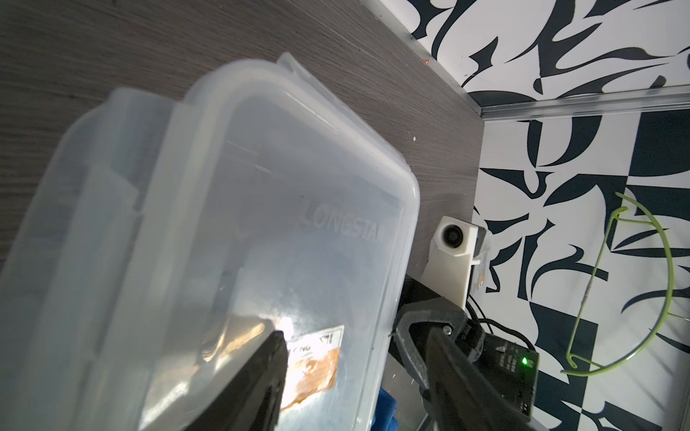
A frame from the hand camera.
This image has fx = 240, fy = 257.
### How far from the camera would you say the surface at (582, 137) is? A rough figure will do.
Looks like 58 centimetres.

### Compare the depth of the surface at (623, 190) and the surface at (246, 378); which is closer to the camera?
The surface at (246, 378) is closest.

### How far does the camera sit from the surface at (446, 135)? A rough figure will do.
Depth: 46 centimetres.

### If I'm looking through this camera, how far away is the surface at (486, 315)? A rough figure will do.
Somewhere near 71 centimetres.

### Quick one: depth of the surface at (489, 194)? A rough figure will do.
Looks like 70 centimetres.

